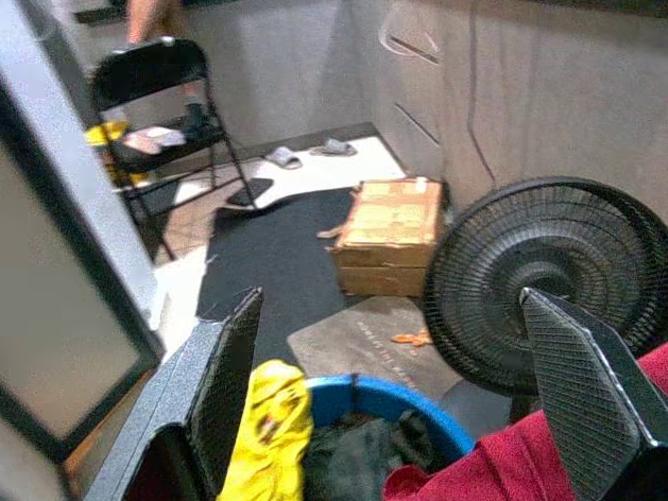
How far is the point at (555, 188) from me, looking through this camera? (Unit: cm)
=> 54.5 centimeters
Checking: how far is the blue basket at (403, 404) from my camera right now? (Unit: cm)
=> 47.6 centimeters
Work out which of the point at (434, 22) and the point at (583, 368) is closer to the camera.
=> The point at (583, 368)
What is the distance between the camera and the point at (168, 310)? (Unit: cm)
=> 139.0 centimeters
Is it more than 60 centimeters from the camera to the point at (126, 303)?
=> Yep
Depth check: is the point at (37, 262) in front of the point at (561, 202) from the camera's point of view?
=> Nope
